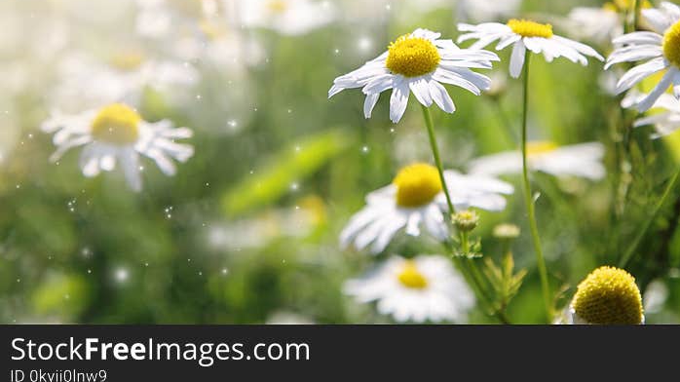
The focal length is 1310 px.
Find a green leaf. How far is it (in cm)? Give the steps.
Pixel: (284, 171)
Opposite edges: (223, 210), (345, 133)
Size in pixels = √((345 − 223)² + (210 − 133)²) = 144 px
Real size ≈ 3.1 cm
Distance from the camera = focal length × real size / size in pixels = 1310 × 3.1 / 144 = 28.2 cm
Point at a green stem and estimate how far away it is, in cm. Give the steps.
Pixel: (529, 193)
Opposite edges: (525, 51), (548, 322)
Size in pixels = √((548 − 525)² + (322 − 51)²) = 272 px
Real size ≈ 3.7 cm
Distance from the camera = focal length × real size / size in pixels = 1310 × 3.7 / 272 = 17.8 cm
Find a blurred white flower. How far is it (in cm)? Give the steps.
Pixel: (419, 206)
Opposite edges: (339, 237), (509, 184)
Size in pixels = √((509 − 339)² + (237 − 184)²) = 178 px
Real size ≈ 2.8 cm
Distance from the camera = focal length × real size / size in pixels = 1310 × 2.8 / 178 = 20.6 cm
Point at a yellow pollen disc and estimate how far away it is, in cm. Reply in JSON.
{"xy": [609, 297], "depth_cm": 17.0}
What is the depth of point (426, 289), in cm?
24.7
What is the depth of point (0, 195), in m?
0.271
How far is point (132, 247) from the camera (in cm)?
28.3
